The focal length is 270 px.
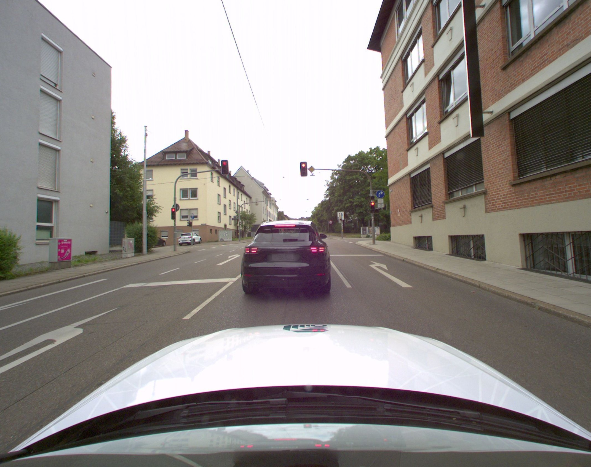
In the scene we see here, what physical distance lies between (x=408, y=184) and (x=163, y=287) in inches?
564

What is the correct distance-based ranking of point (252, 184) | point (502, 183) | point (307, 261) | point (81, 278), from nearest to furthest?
point (307, 261) < point (502, 183) < point (81, 278) < point (252, 184)

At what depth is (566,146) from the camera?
639 centimetres

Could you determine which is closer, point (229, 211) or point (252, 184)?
point (229, 211)

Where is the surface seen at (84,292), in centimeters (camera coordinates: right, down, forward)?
(-564, 155, 739)

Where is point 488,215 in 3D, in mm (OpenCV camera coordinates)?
(6711, -609, 9090)

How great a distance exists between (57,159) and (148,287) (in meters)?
12.6

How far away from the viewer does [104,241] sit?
17.8 meters

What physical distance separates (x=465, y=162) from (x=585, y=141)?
15.2 feet

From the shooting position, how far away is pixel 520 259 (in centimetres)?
787

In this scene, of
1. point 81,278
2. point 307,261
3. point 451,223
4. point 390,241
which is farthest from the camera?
point 390,241

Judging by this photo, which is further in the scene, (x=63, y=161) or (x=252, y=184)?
(x=252, y=184)

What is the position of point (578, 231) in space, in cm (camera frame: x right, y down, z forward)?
(688, -5, 634)

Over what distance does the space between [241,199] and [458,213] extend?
51974mm

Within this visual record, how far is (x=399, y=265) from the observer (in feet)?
33.4

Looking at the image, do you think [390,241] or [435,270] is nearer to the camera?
[435,270]

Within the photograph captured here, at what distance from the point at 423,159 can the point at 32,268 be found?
58.8ft

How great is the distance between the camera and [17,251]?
990 centimetres

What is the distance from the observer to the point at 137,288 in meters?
7.47

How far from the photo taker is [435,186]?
12707 mm

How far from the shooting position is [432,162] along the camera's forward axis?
12970mm

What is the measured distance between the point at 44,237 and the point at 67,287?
823 centimetres

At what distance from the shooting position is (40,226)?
1380cm
